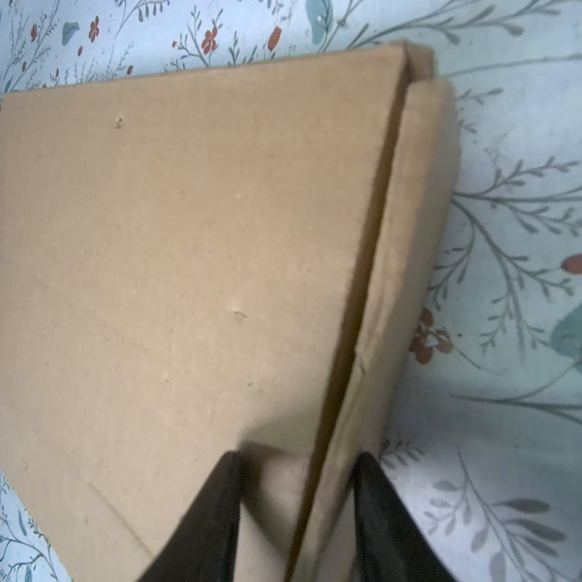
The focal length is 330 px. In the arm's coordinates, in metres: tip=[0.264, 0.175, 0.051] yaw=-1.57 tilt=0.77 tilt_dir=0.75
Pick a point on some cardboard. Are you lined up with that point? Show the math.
Cardboard: pixel (214, 213)
Going straight down, the gripper lands at: (294, 469)
Error right in the image ~ -0.023 m
Error up in the image ~ 0.071 m
Image right, in the arm's axes = (cos(yaw), sin(yaw)) = (cos(-1.57), sin(-1.57)) = (0.001, -1.000)
Image up, in the arm's axes = (-sin(yaw), cos(yaw)) = (1.000, 0.001)
Move = error right * image right + error up * image up = -0.023 * (0.001, -1.000) + 0.071 * (1.000, 0.001) = (0.071, 0.023) m
New position = tip + move = (0.264, 0.175) + (0.071, 0.023) = (0.335, 0.198) m
Distance to move = sqrt(0.071**2 + 0.023**2) = 0.075 m
Lined up (within 0.02 m)? 0.075 >= 0.02, so no
